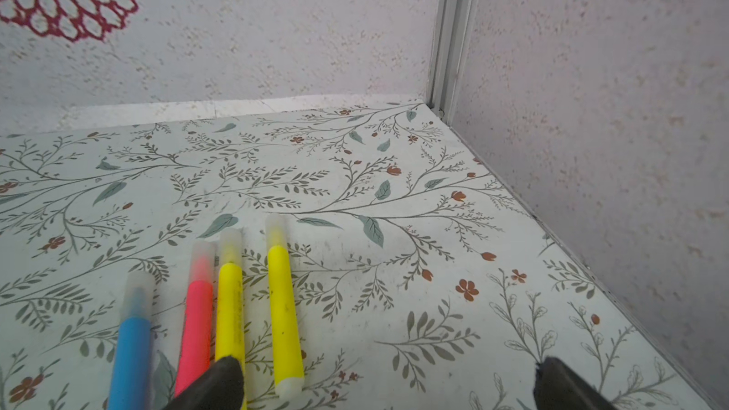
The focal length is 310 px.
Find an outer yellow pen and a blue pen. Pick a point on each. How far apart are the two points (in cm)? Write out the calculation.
Outer yellow pen: pixel (289, 374), depth ≈ 16.5 cm
Blue pen: pixel (127, 395), depth ≈ 15.5 cm
Difference in the image plane ≈ 7.9 cm
Depth difference = 16.5 - 15.5 = 1.0 cm
Distance = √(difference in the image plane² + depth difference²) = √(7.9² + 1.0²) = 8.0 cm
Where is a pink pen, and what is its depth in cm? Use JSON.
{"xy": [200, 290], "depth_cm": 19.9}
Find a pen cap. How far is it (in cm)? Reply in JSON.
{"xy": [140, 281], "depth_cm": 20.6}
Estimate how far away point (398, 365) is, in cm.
18.6
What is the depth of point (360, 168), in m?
0.336
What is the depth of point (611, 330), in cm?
21.1
